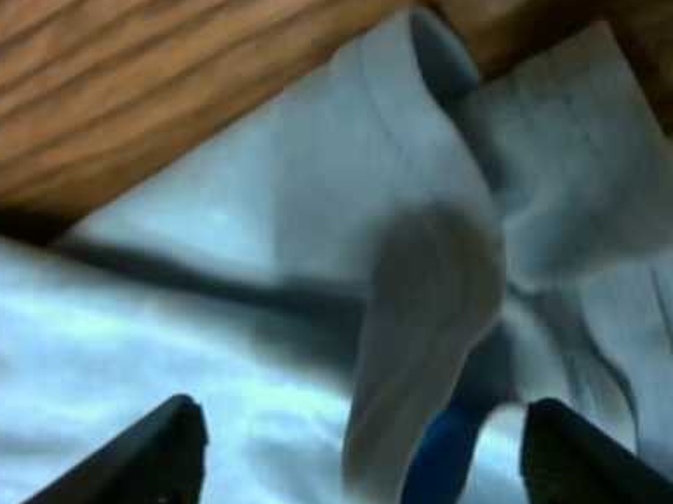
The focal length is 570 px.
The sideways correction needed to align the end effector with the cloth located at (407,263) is 0.9 cm to the right.
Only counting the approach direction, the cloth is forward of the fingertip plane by 2.6 cm.
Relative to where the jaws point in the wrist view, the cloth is 1.7 cm up.
